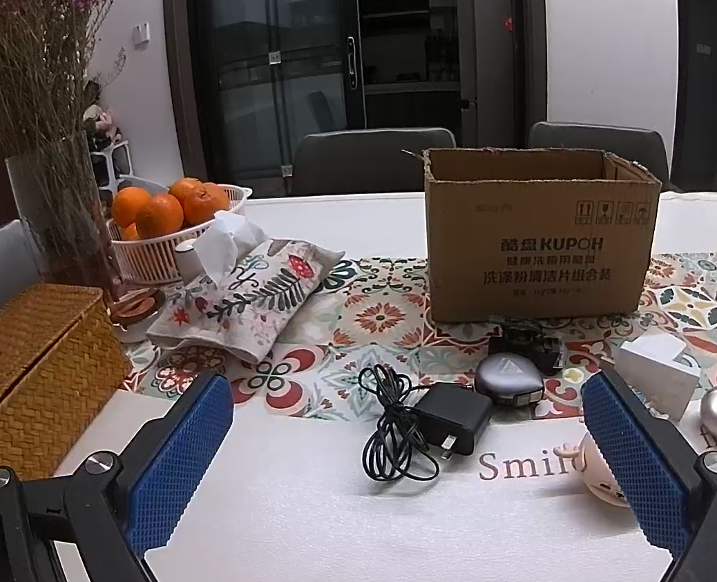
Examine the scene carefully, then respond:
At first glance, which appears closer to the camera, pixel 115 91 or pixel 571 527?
pixel 571 527

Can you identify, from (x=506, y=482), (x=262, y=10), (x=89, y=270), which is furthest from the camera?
(x=262, y=10)

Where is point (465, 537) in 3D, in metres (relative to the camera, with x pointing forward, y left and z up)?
(0.229, -0.062, -0.157)

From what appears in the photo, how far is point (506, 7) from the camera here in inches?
53.90

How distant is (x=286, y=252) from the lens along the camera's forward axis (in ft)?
1.580

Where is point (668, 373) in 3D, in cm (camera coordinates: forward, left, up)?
(25.8, -23.4, -7.0)

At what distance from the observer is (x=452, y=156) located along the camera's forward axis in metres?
0.467

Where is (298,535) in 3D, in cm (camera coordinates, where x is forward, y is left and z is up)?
(24.6, 4.4, -16.1)

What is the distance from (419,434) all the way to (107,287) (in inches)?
17.22

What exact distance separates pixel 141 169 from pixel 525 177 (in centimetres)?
187.5

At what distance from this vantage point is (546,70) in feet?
4.250

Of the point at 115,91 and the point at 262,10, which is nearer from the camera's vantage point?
the point at 262,10

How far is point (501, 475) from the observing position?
26.5cm

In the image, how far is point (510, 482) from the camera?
10.18 inches

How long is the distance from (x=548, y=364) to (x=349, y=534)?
0.218 m

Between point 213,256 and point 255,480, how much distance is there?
0.719ft

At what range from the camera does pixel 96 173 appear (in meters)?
1.620

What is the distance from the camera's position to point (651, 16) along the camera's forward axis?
1.076 metres

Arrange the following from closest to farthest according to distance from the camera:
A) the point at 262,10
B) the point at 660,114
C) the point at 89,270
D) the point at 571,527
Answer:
the point at 571,527 → the point at 89,270 → the point at 660,114 → the point at 262,10

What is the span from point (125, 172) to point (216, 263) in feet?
5.714

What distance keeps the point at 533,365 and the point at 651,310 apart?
0.651 feet

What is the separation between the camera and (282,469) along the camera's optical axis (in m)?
0.294

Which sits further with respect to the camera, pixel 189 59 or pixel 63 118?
pixel 189 59
